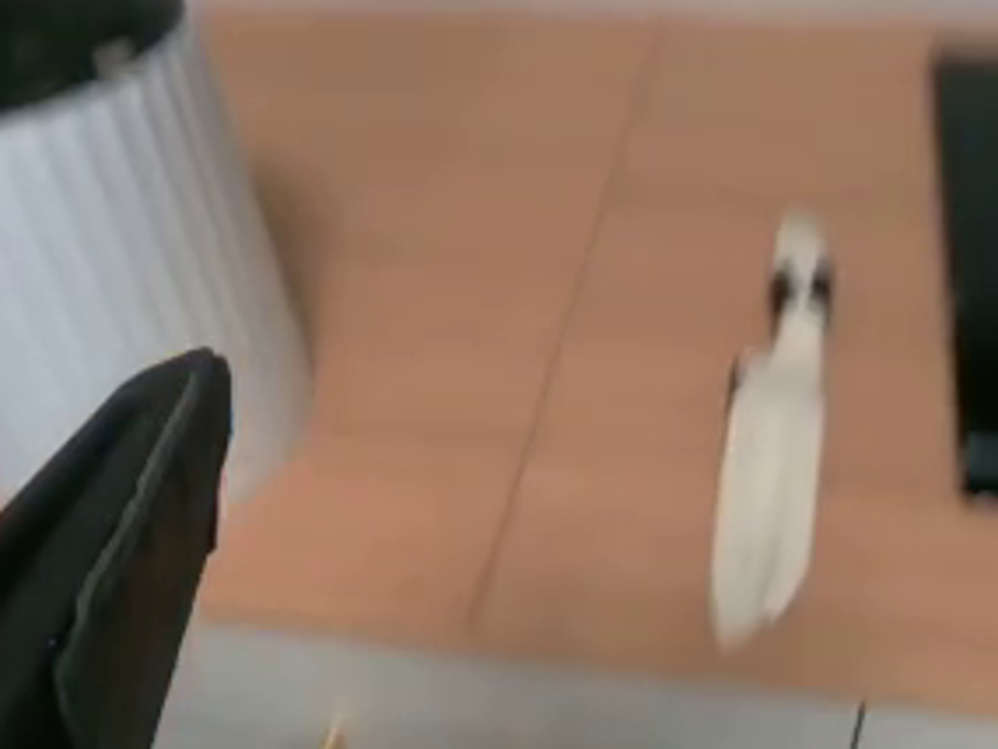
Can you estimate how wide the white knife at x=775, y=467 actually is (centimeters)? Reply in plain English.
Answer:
The white knife at x=775, y=467 is approximately 4.2 cm in width.
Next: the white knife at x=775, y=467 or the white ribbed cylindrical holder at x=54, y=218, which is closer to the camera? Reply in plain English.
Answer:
Comparing the white knife at x=775, y=467 with the white ribbed cylindrical holder at x=54, y=218, the nearer to the camera is the white ribbed cylindrical holder.
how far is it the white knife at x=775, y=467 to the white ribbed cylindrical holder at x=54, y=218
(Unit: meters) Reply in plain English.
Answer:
The actual distance between the white knife at x=775, y=467 and the white ribbed cylindrical holder at x=54, y=218 is close to 0.301 m.
